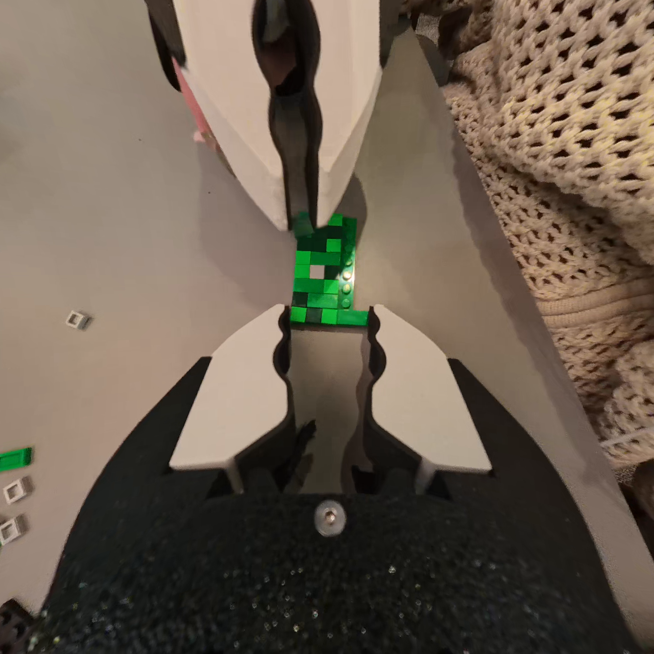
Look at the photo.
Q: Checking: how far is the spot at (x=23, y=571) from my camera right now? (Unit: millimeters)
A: 118 millimeters
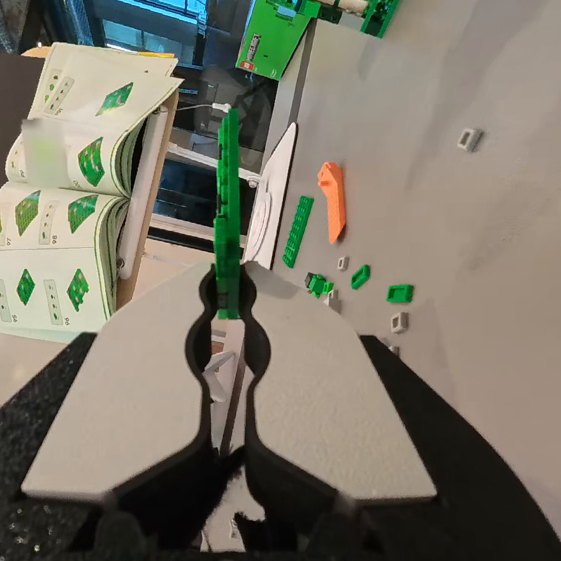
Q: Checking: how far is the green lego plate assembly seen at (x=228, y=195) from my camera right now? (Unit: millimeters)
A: 123 millimeters
